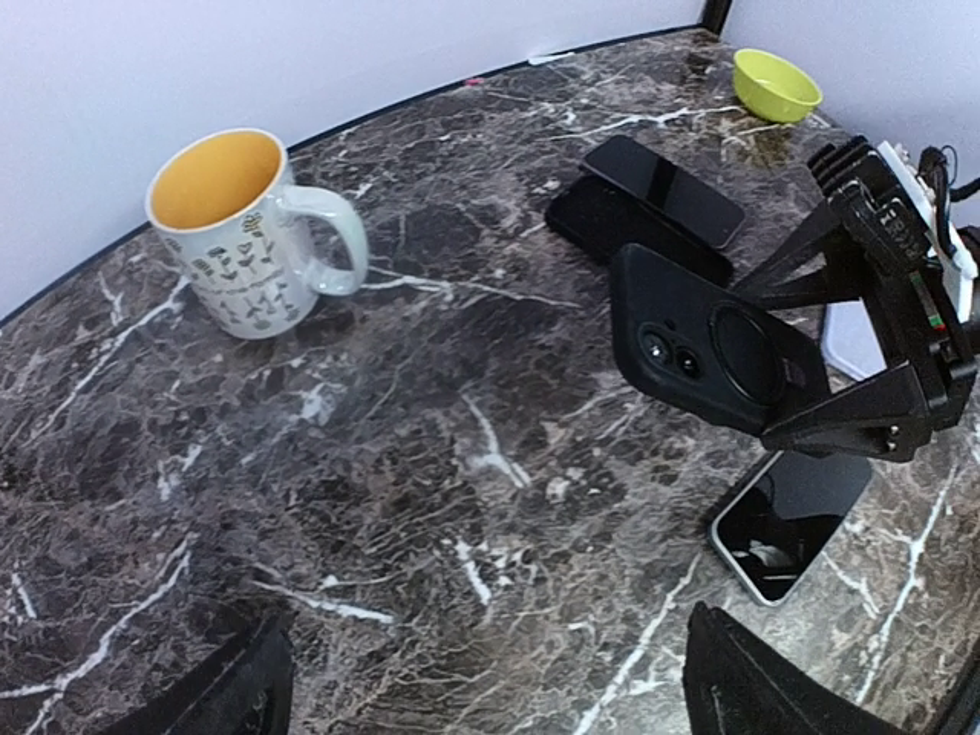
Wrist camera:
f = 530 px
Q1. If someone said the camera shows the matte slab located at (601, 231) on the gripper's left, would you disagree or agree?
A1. disagree

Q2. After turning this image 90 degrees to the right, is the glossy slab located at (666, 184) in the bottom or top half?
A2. bottom

